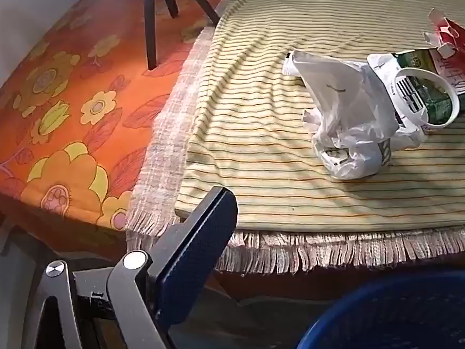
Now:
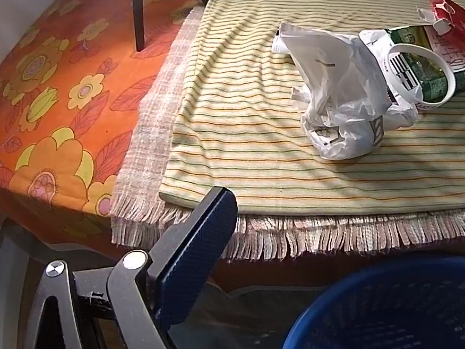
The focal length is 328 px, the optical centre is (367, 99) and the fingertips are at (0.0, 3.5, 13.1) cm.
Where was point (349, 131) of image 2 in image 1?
[358, 152]
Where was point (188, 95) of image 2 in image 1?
[201, 115]
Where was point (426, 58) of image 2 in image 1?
[431, 81]
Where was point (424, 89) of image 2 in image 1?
[430, 111]
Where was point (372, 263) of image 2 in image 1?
[379, 277]
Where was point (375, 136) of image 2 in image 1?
[383, 156]
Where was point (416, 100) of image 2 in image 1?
[422, 122]
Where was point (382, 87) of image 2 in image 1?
[390, 111]
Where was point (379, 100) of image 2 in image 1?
[387, 124]
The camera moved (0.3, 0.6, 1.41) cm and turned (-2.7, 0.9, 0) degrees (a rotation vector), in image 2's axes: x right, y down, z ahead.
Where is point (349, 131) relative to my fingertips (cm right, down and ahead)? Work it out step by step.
In image 1: (358, 152)
Lens distortion: small
Without the rotation = (358, 152) rotated by (2.7, -0.9, 0) degrees = (353, 136)
Disparity in y = 136 - 131 = 5 px, too small to triangulate
Depth by eye ≈ 25.6 cm
Right of the camera = (x - centre x) × depth / focal length = (349 - 367) × 25.6 / 328 = -1.4 cm
Down from the camera = (y - centre y) × depth / focal length = (131 - 99) × 25.6 / 328 = 2.5 cm
Offset = (right, down, depth) - fingertips = (-1.4, 2.5, 25.6) - (0.0, 3.5, 13.1) = (-1.4, -1.0, 12.5) cm
Is that point where the fingertips would close? no
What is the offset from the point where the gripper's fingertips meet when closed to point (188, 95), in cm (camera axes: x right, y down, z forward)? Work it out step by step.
In image 1: (201, 115)
Lens distortion: too large to triangulate
Depth by eye ≈ 29.3 cm
Right of the camera ≈ -17.9 cm
Down from the camera ≈ -0.4 cm
Offset = (right, down, depth) - fingertips = (-17.9, -0.4, 29.3) - (0.0, 3.5, 13.1) = (-17.9, -3.9, 16.2) cm
Is that point where the fingertips would close? no
